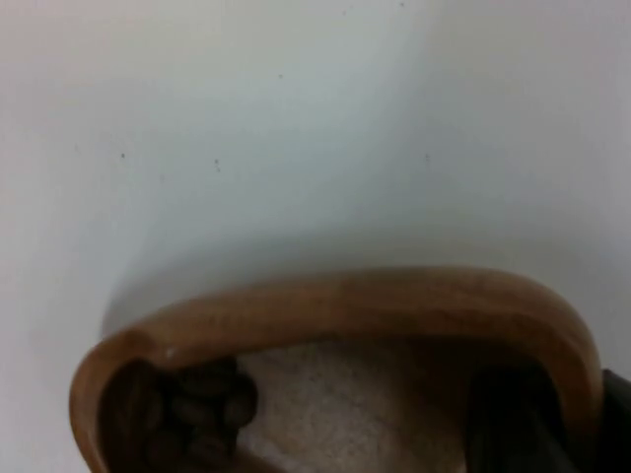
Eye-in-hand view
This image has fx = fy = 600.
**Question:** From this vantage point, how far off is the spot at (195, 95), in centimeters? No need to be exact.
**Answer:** approx. 12 centimeters

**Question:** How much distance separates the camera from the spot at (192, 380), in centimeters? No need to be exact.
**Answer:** approx. 12 centimeters

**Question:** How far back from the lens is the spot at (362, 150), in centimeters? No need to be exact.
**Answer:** approx. 12 centimeters

